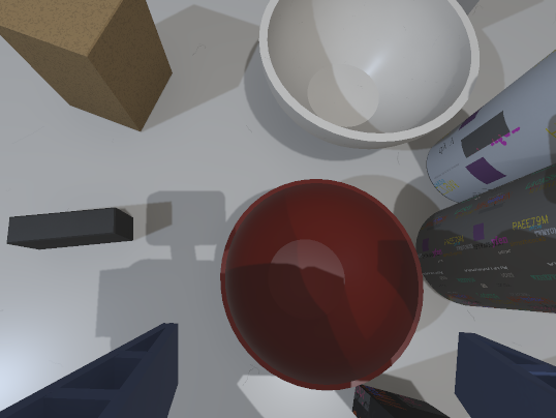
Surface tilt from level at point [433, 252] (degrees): 90 degrees
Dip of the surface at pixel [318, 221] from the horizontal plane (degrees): 51 degrees
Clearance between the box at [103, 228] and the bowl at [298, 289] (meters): 0.070m
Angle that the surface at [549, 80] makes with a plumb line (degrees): 0 degrees
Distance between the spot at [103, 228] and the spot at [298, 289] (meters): 0.128m
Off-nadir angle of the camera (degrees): 13 degrees
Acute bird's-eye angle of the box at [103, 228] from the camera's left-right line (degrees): 7 degrees
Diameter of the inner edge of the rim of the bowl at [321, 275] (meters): 0.100m
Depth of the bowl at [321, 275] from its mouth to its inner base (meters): 0.051m
